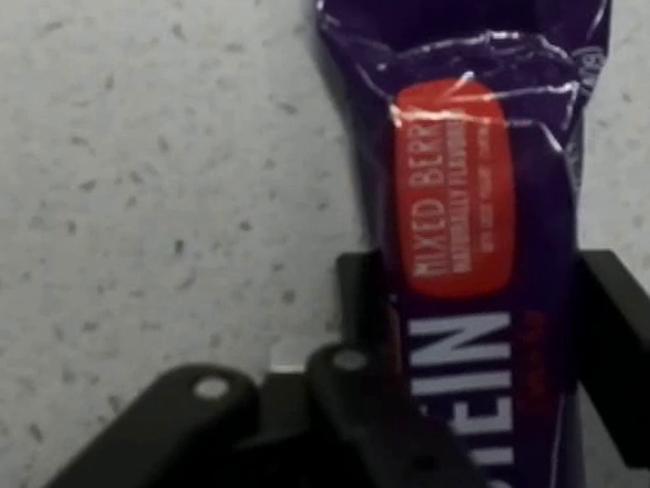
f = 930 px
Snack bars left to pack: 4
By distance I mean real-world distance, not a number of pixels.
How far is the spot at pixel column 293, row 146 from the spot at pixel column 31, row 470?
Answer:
About 7.8 cm
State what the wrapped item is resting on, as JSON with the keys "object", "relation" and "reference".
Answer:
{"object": "purple wrapped bar", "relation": "on", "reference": "speckled light surface"}
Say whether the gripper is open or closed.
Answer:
Open, around the bar
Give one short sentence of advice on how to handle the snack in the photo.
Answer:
Grip it gently by its sides so the bar isn't crushed and the wrapper doesn't tear.
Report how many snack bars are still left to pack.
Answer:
4 snack bars
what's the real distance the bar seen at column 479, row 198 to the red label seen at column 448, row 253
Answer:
About 1.0 cm
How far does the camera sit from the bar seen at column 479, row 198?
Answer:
About 15.2 cm
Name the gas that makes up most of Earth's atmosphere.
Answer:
Nitrogen
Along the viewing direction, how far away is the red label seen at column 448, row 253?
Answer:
About 15.4 cm
